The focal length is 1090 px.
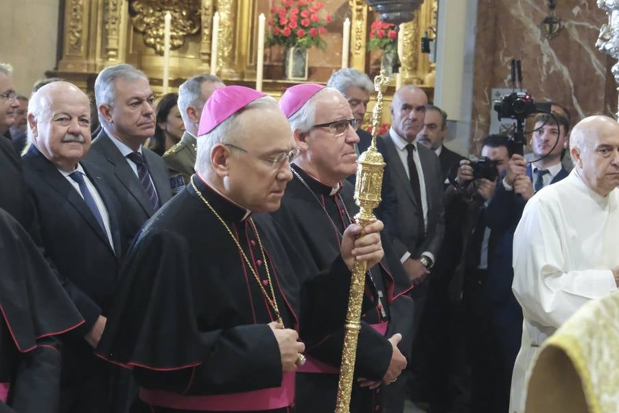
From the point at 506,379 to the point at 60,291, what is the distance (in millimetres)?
4236

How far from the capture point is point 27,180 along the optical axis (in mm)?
4270

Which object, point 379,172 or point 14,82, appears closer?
point 379,172

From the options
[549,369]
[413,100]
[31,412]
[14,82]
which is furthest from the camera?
[14,82]

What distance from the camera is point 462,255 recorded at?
25.0 ft

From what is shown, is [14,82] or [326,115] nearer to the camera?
[326,115]

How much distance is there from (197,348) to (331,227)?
112 centimetres

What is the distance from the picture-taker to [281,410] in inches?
129

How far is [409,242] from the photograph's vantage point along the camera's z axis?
21.6 feet

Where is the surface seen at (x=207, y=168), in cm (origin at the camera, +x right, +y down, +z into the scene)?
(-32, -12, 338)

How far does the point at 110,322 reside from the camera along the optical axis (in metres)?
3.20

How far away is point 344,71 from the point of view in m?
6.01

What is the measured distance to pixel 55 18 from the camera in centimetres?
1169

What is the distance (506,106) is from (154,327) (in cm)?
339

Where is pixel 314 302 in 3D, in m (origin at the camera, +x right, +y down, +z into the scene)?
(0.02, 0.32, 3.61)

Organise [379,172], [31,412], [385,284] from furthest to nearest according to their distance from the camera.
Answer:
[385,284]
[379,172]
[31,412]

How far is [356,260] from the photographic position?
11.2 feet

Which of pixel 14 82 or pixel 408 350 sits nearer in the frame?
pixel 408 350

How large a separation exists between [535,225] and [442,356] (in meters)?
3.05

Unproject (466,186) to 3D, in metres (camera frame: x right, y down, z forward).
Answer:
(0.98, -0.12, 6.82)

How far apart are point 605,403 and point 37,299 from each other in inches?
83.7

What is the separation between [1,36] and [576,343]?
34.8ft

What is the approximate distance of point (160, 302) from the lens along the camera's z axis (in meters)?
3.10
